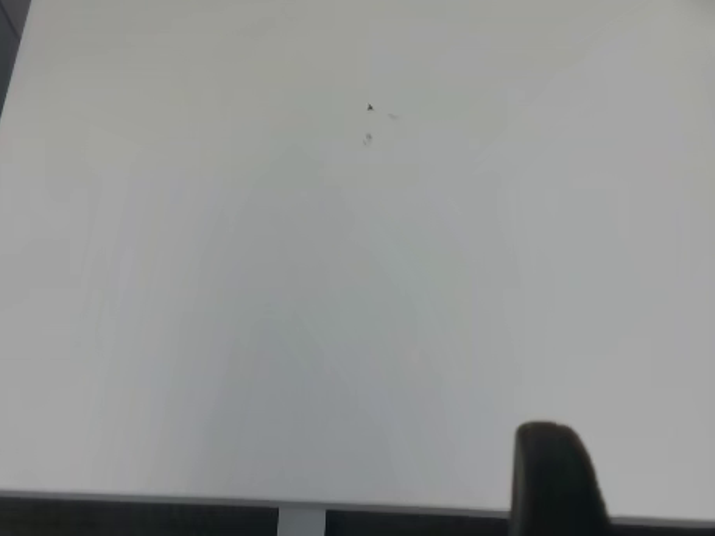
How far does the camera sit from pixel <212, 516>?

54.2 in

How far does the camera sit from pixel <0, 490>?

19.4 in

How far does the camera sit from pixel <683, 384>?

19.5 in

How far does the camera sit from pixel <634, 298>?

20.4 in

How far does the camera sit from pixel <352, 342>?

20.3 in

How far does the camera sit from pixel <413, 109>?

22.9 in

